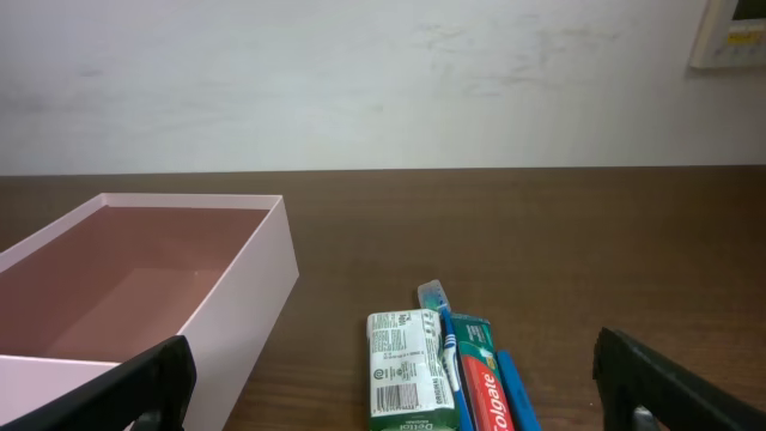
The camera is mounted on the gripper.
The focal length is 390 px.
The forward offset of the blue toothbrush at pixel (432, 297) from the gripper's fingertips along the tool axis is 0.21 m.
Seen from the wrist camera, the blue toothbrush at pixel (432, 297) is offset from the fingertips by 0.05 m right.
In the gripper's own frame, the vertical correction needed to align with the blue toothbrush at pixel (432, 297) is 0.14 m down.
